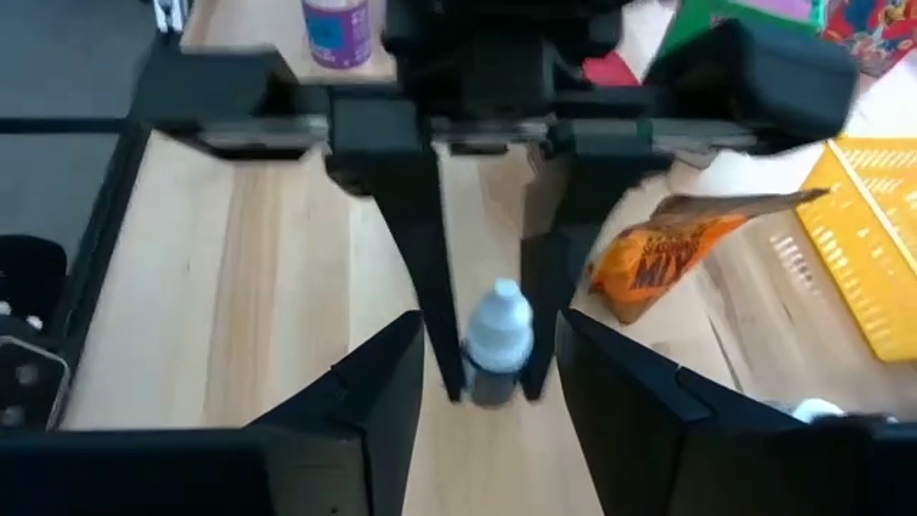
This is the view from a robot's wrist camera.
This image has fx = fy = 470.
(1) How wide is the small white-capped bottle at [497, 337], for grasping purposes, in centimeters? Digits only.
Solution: 1.8
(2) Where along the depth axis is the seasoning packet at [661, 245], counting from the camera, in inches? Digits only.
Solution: 9.3
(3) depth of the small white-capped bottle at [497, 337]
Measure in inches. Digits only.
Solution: 4.6
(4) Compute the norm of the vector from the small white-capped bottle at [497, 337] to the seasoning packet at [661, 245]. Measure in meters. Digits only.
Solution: 0.153
